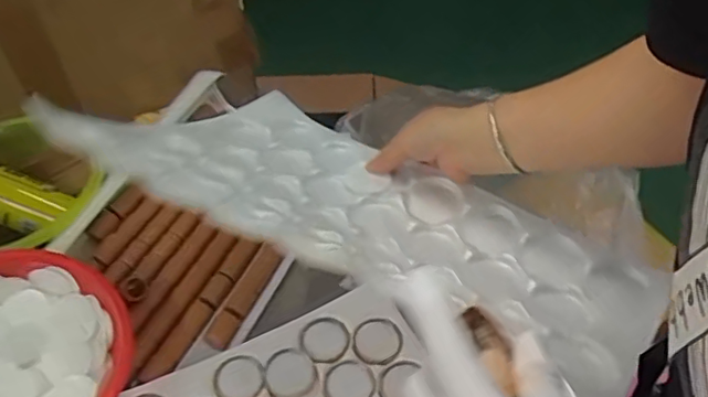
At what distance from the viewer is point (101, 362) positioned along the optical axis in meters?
0.607

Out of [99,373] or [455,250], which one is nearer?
[455,250]

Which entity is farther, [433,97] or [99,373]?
[433,97]

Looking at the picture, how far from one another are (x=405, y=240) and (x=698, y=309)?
318 mm

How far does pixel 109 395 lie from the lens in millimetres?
572

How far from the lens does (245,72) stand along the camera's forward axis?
93.2 cm

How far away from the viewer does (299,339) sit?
0.653m

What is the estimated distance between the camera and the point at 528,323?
0.471m

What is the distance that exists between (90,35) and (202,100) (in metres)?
0.172

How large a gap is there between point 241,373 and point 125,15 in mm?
491

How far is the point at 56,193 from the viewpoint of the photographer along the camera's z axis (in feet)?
2.418

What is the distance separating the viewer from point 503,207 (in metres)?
0.571

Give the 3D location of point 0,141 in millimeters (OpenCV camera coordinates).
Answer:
(-454, -73, 798)

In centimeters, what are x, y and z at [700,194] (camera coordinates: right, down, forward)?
(13.1, -0.2, 24.2)

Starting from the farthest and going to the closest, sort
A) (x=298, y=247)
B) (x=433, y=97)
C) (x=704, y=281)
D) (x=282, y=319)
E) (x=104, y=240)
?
(x=433, y=97), (x=104, y=240), (x=282, y=319), (x=298, y=247), (x=704, y=281)

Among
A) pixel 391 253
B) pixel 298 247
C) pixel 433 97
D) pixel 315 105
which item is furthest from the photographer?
pixel 315 105

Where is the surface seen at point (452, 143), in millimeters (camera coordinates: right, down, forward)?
(83, -46, 536)

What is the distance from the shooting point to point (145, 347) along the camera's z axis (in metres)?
0.663

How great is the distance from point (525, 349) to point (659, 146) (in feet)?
0.687

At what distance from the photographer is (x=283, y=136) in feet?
2.161

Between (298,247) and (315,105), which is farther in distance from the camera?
(315,105)

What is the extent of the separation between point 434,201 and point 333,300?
174 millimetres

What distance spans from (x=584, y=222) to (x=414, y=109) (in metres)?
0.337
